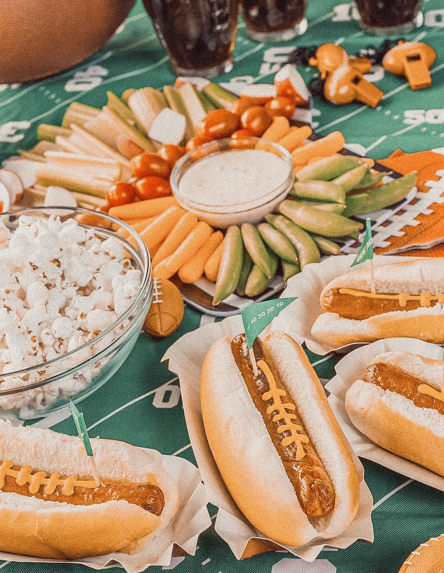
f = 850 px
Seen from the camera, the small glass dip bowl at (x=233, y=180) lies at a depth of 76.1 centimetres.
Tip to tip, the hot dog bun at (x=261, y=452) measures about 13.9 centimetres.
Along the camera's viewing axis, the hot dog bun at (x=261, y=452) is 52.7 centimetres out.
Tip to tip, the clear glass bowl at (x=241, y=203) measures about 10.4 centimetres.
At full length, the small glass dip bowl at (x=233, y=180) measures close to 10.8 centimetres.
The celery stick at (x=70, y=179) is roughly 2.0 centimetres across.
